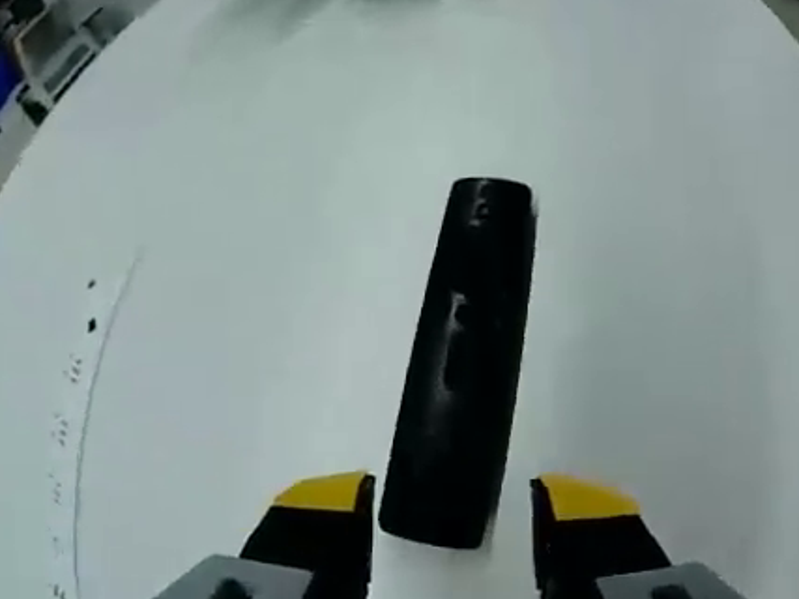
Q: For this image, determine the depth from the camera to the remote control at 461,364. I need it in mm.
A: 146 millimetres.
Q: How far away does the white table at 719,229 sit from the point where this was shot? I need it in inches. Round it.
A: 7 inches.
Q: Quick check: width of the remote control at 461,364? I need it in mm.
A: 42 millimetres.
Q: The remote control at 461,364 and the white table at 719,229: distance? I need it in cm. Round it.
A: 15 centimetres.
